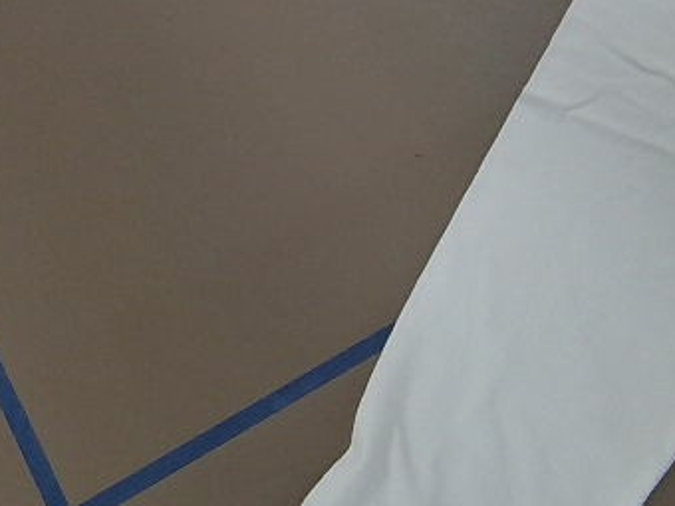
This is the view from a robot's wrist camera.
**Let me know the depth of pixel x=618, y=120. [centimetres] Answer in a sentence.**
Pixel x=618, y=120 appears at a camera distance of 53.5 cm.

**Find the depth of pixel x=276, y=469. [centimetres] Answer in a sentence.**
Measured from the camera, pixel x=276, y=469 is 45.8 cm away.

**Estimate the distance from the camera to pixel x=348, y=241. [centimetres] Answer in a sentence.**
The distance from the camera to pixel x=348, y=241 is 50.3 cm.

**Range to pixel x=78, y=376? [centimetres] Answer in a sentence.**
Along the camera's viewing axis, pixel x=78, y=376 is 47.0 cm out.

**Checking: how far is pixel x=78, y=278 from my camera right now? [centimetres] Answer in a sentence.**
From the look of it, pixel x=78, y=278 is 48.8 cm from the camera.

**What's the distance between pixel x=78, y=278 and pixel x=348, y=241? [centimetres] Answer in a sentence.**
The straight-line distance between pixel x=78, y=278 and pixel x=348, y=241 is 14.7 cm.

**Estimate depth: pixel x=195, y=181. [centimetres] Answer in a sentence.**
Pixel x=195, y=181 is at a depth of 51.2 cm.

